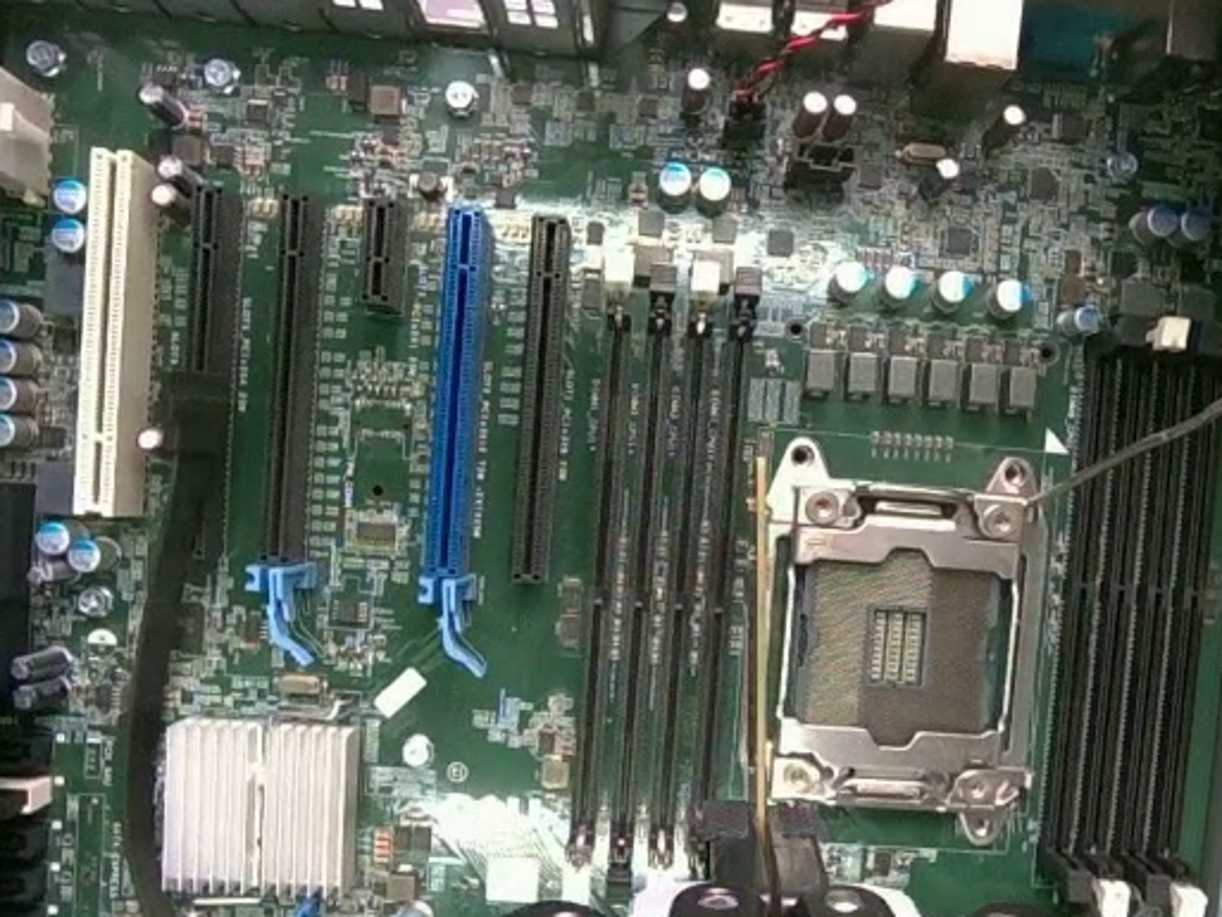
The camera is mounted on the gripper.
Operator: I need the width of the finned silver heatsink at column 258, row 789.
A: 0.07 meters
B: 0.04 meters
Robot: B
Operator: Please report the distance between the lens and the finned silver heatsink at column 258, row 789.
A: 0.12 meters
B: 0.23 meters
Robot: B
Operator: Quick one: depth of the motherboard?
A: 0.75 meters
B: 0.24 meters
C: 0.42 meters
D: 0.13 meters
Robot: B
